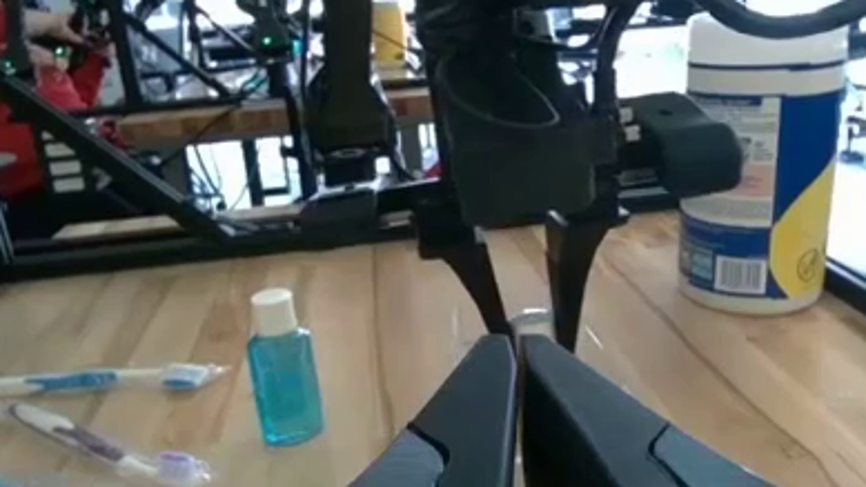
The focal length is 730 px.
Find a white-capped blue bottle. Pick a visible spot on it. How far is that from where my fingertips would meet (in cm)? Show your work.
Where the fingertips would meet: at (528, 372), depth ≈ 10.9 cm
White-capped blue bottle: at (279, 345), depth ≈ 39.8 cm
Ahead = object depth - fingertip depth = 39.8 - 10.9 = 28.9 cm
Right of the fingertips ≈ -10.9 cm
Down from the fingertips ≈ 3.5 cm
Straight-line distance = sqrt(ahead^2 + right^2 + down^2) = sqrt(28.9^2 + (-10.9)^2 + 3.5^2) = 31.1 cm
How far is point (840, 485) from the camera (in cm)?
35.2
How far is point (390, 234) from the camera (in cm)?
73.3
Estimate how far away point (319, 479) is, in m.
0.38
